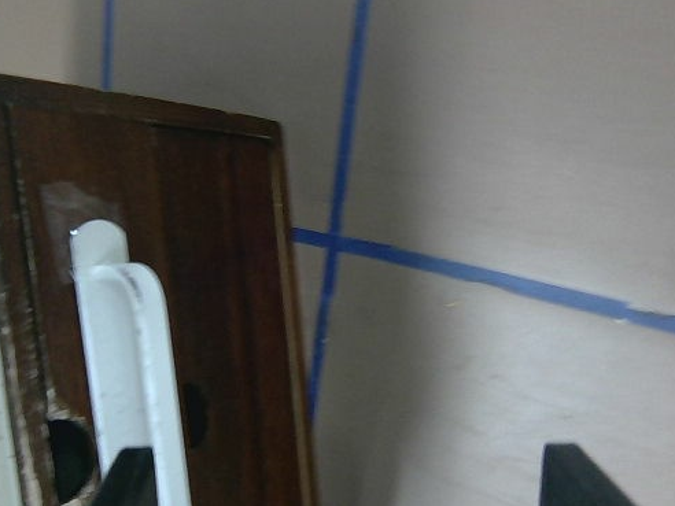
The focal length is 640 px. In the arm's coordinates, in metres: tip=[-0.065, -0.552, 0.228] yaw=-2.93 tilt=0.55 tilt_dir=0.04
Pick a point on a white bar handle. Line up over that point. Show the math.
White bar handle: at (120, 296)
Where the gripper would land: (541, 328)
Gap right in the image: about -0.155 m
Gap up in the image: about 0.025 m
Image right, in the arm's axes = (cos(yaw), sin(yaw)) = (cos(-2.93), sin(-2.93)) = (-0.978, -0.210)
Image up, in the arm's axes = (-sin(yaw), cos(yaw)) = (0.210, -0.978)
Move = gap right * image right + gap up * image up = -0.155 * (-0.978, -0.210) + 0.025 * (0.210, -0.978) = (0.157, 0.008) m
Goal = tip + move = (-0.065, -0.552) + (0.157, 0.008) = (0.092, -0.544) m
Length of the move = sqrt(0.157^2 + 0.008^2) = 0.157 m
Already lined up (within 0.02 m)? 0.157 >= 0.02, so no
